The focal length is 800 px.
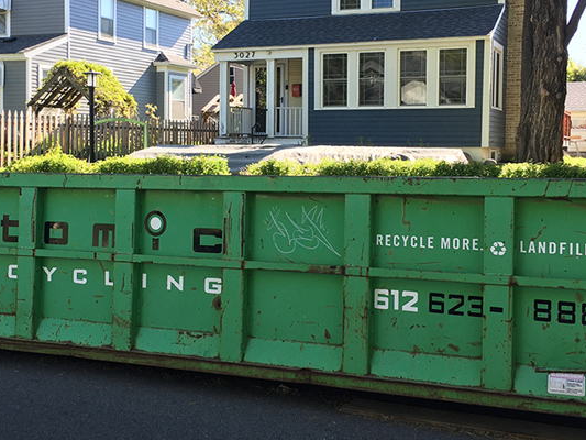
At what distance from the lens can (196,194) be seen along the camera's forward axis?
5502mm

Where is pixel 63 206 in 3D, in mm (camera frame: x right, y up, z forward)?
(-1705, 102, 5859)

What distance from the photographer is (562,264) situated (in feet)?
15.1

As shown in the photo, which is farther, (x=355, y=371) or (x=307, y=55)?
(x=307, y=55)

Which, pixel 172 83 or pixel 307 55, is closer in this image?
pixel 307 55

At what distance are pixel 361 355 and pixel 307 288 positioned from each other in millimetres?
562

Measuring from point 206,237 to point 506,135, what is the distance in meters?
20.3

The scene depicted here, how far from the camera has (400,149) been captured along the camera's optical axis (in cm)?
1891

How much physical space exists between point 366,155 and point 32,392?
1134 cm

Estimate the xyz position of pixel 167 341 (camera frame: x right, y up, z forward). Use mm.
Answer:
(-870, -844, 5516)

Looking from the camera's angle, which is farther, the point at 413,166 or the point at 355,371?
the point at 413,166

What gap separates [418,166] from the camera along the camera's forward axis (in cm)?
950

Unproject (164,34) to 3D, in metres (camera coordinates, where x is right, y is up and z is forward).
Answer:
(-5.67, 8.16, 34.99)

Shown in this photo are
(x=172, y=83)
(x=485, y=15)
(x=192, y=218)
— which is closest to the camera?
(x=192, y=218)

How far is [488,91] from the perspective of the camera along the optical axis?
69.3 ft

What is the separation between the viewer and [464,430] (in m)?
4.74

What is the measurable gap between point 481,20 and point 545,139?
30.3ft

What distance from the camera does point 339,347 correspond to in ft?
16.7

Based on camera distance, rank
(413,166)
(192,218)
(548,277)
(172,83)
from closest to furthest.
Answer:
(548,277) → (192,218) → (413,166) → (172,83)

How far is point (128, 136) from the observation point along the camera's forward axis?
881 inches

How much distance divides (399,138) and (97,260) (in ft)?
55.6

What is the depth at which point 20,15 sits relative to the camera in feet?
97.1

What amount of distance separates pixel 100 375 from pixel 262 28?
19249 mm
